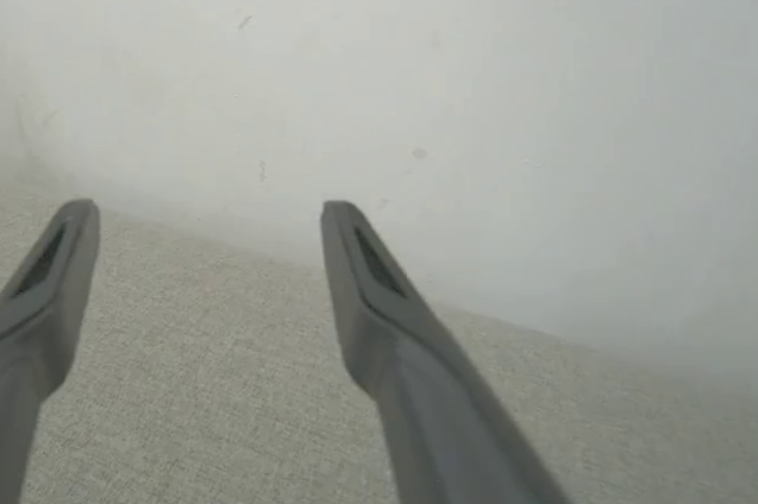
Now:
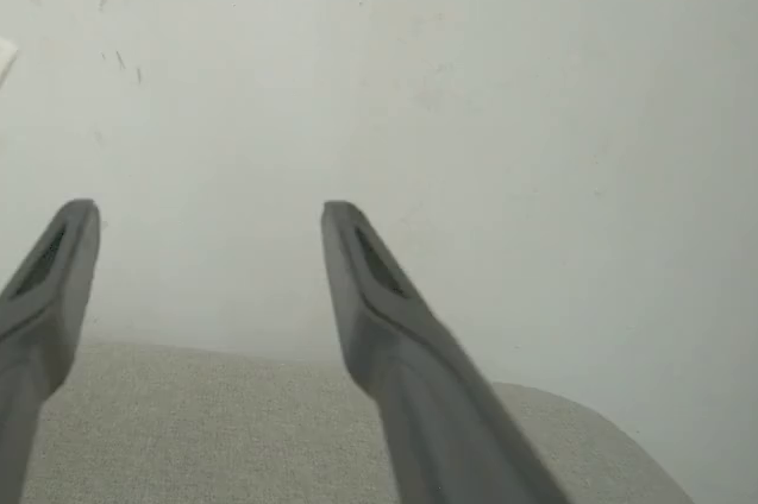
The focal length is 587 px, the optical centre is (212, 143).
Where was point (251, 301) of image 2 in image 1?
[611, 284]
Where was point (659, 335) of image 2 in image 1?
out of view
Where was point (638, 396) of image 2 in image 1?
out of view
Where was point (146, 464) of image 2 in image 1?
out of view
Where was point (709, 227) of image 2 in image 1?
out of view
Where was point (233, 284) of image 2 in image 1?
[589, 259]
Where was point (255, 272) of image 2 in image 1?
[626, 248]
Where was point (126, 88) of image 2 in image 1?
out of view
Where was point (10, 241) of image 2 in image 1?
[299, 166]
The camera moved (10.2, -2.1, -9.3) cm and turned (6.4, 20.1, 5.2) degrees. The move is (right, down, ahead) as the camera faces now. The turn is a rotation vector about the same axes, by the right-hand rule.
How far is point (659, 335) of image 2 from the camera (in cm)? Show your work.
Match in image 1: out of view, so can't triangulate
Depth ≈ 56.4 cm
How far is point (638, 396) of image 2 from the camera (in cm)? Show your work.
Match in image 1: out of view, so can't triangulate
Depth ≈ 58.6 cm
